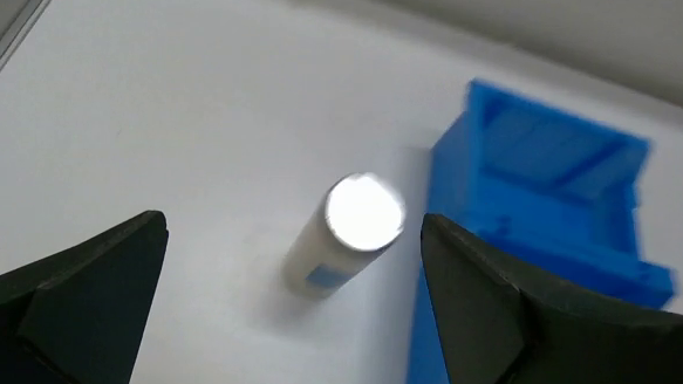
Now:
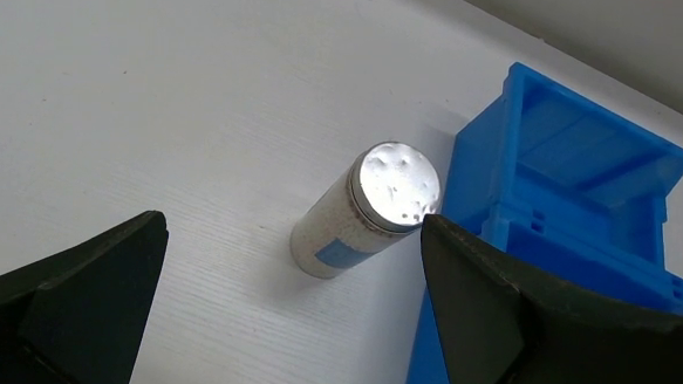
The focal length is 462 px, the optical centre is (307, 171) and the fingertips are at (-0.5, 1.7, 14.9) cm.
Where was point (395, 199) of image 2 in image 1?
[364, 225]
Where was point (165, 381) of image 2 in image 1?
out of view
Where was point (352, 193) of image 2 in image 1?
[327, 223]
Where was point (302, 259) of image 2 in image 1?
[296, 282]
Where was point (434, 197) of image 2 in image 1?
[400, 219]
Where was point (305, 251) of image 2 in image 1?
[297, 275]
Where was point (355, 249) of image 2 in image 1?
[340, 271]
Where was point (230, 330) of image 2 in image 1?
[234, 354]
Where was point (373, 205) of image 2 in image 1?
[344, 233]
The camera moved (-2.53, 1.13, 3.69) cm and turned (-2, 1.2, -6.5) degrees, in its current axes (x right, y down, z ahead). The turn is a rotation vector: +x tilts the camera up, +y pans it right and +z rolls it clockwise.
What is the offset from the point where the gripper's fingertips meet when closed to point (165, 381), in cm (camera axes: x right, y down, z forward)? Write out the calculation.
Same point in image 1: out of view, so can't triangulate
Estimated depth ≈ 33.2 cm
Right of the camera = (x − centre x) × depth / focal length = (165 − 307) × 33.2 / 462 = -10.2 cm
Down from the camera = (y − centre y) × depth / focal length = (381 − 171) × 33.2 / 462 = 15.1 cm
From the fingertips = (right, down, depth) − fingertips = (-10.2, 15.1, 33.2) − (-0.5, 1.7, 14.9) = (-9.7, 13.4, 18.3) cm
If I closed now, would that point be between the fingertips? no
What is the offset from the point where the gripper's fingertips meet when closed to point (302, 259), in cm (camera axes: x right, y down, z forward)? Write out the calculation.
Same point in image 1: (296, 282)
Lens distortion: small
With the camera's turn undone = (296, 282) rotated by (2, -1.2, 6.5) degrees = (275, 263)
Disparity in x = 275 − 302 = -27 px
Pixels from centre = 275 − 307 = -32 px
Depth = (focal length × move right − pixels from centre × move ahead) / disparity = (462 × (-2.53) − (-32) × 3.69) / (-27) = (-1168.86 − (-118.08)) / (-27) = -1050.78 / (-27) = 38.9 cm
Right of the camera = (x − centre x) × depth / focal length = (302 − 307) × 38.9 / 462 = -0.4 cm
Down from the camera = (y − centre y) × depth / focal length = (259 − 171) × 38.9 / 462 = 7.4 cm
From the fingertips = (right, down, depth) − fingertips = (-0.4, 7.4, 38.9) − (-0.5, 1.7, 14.9) = (0.1, 5.7, 24.0) cm
If I closed now, would that point be between the fingertips? no
